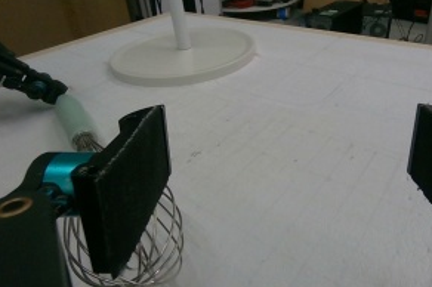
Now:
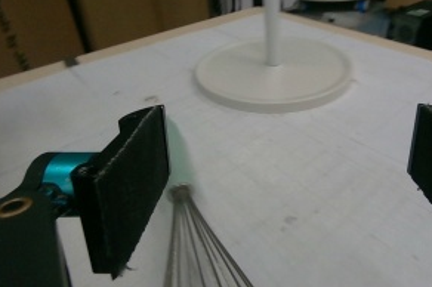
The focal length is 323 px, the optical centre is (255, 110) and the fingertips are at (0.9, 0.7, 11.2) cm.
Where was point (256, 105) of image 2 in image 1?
[169, 79]
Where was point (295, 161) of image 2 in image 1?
[202, 115]
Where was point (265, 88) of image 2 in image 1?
[177, 66]
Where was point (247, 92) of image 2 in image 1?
[159, 71]
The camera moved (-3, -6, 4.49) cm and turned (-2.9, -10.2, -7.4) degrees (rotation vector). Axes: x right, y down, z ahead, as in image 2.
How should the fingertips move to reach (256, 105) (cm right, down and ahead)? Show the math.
Same point in image 1: (169, 79)
Lens distortion: small
Corrected for the turn = (169, 79) rotated by (2.9, 10.2, 7.4) degrees = (233, 57)
Parallax in y = 57 − 105 = -48 px
Pixels from centre = 57 − 110 = -53 px
Depth = (focal length × move down − pixels from centre × move ahead) / parallax = (323 × (-6) − (-53) × 4.49) / (-48) = (-1938 − (-237.97)) / (-48) = -1700.03 / (-48) = 35.4 cm
Right of the camera = (x − centre x) × depth / focal length = (256 − 255) × 35.4 / 323 = 0.1 cm
Down from the camera = (y − centre y) × depth / focal length = (105 − 110) × 35.4 / 323 = -0.5 cm
Offset = (right, down, depth) − fingertips = (0.1, -0.5, 35.4) − (0.9, 0.7, 11.2) = (-0.8, -1.2, 24.2) cm
Between the fingers? no
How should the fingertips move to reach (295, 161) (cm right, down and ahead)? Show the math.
Same point in image 1: (202, 115)
Lens distortion: small
Corrected for the turn = (202, 115) rotated by (2.9, 10.2, 7.4) degrees = (261, 96)
Parallax in y = 96 − 161 = -65 px
Pixels from centre = 96 − 110 = -14 px
Depth = (focal length × move down − pixels from centre × move ahead) / parallax = (323 × (-6) − (-14) × 4.49) / (-65) = (-1938 − (-62.86)) / (-65) = -1875.14 / (-65) = 28.8 cm
Right of the camera ≈ 3.5 cm
Down from the camera ≈ 4.7 cm
Offset = (right, down, depth) − fingertips = (3.5, 4.7, 28.8) − (0.9, 0.7, 11.2) = (2.6, 4.0, 17.6) cm
Between the fingers? no
